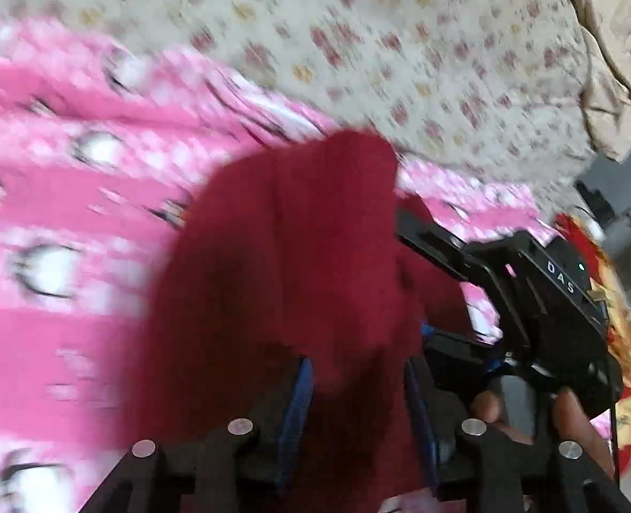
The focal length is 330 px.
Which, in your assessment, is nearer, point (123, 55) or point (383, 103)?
point (123, 55)

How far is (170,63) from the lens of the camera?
0.242 meters

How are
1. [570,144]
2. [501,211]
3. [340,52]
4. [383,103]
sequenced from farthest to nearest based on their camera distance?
[570,144]
[501,211]
[383,103]
[340,52]

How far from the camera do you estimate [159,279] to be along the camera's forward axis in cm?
19.5

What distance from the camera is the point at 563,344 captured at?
131 mm

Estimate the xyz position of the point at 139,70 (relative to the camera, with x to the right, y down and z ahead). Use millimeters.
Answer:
(-165, -169, 233)

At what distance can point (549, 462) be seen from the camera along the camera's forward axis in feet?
0.176

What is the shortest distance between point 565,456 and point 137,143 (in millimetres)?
355

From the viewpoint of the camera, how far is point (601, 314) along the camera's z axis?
12.8cm

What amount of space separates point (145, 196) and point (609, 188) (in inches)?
46.09

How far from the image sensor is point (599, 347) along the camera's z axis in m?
0.120

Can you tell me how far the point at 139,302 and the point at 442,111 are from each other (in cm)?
44.2

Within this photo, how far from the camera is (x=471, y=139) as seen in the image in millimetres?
453

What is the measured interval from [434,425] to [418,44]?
475 mm

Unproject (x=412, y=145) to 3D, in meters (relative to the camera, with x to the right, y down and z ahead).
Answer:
(0.125, -0.149, 0.407)

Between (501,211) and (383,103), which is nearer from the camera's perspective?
(383,103)

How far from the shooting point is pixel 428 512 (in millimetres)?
164

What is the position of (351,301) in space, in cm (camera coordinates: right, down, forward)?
(1.6, 2.0, 14.4)

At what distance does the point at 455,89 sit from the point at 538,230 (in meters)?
0.270

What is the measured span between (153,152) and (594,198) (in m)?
1.001

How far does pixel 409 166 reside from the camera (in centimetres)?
40.8

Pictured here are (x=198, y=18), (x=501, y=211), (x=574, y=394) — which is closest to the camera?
(x=574, y=394)

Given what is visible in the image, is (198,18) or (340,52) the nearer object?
(198,18)
